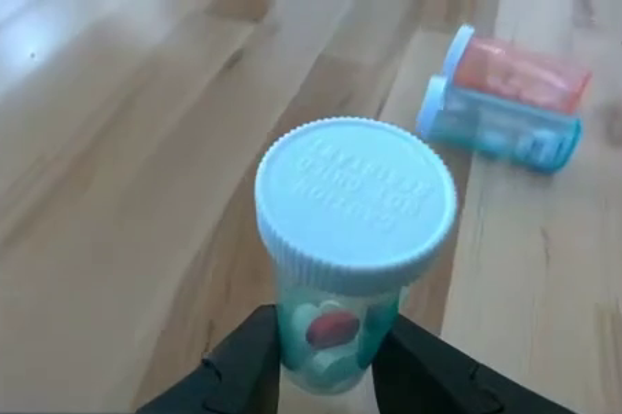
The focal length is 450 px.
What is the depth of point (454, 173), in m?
0.19
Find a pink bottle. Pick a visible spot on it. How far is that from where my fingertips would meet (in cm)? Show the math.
Where the fingertips would meet: at (333, 329), depth ≈ 11.0 cm
Pink bottle: at (489, 66), depth ≈ 21.9 cm
Ahead = object depth − fingertip depth = 21.9 − 11.0 = 10.9 cm
Right of the fingertips ≈ 8.8 cm
Down from the fingertips ≈ -11.1 cm
Distance = √(ahead² + right² + down²) = √(10.9² + 8.8² + (-11.1)²) = 17.9 cm
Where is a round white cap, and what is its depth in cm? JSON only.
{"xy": [434, 98], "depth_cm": 18.5}
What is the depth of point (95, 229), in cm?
16.7
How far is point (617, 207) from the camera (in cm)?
17.6
